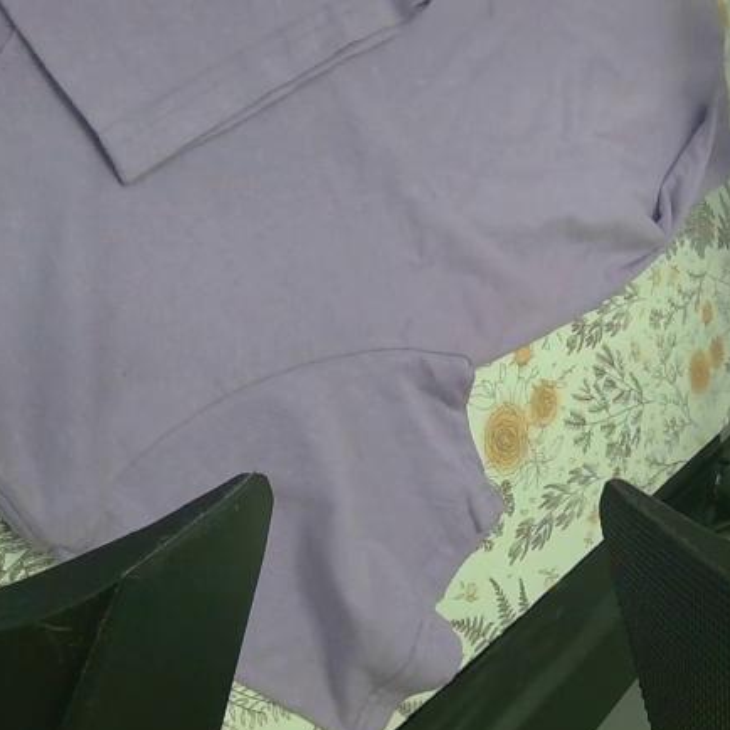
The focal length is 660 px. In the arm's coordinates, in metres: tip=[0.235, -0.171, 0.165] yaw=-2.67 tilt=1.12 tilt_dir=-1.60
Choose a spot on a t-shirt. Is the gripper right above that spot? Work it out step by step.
T-shirt: pixel (170, 298)
Going straight down, the gripper lands at: (163, 465)
Error right in the picture ≈ 0.001 m
Error up in the picture ≈ 0.065 m
Picture right, in the arm's axes = (cos(yaw), sin(yaw)) = (cos(-2.67), sin(-2.67)) = (-0.891, -0.454)
Picture up, in the arm's axes = (-sin(yaw), cos(yaw)) = (0.454, -0.891)
Move = error right * picture right + error up * picture up = 0.001 * (-0.891, -0.454) + 0.065 * (0.454, -0.891) = (0.029, -0.058) m
Target = tip + move = (0.235, -0.171) + (0.029, -0.058) = (0.264, -0.229) m
Distance to move = sqrt(0.029^2 + (-0.058)^2) = 0.065 m
Lined up (within 0.02 m)? 0.065 >= 0.02, so no
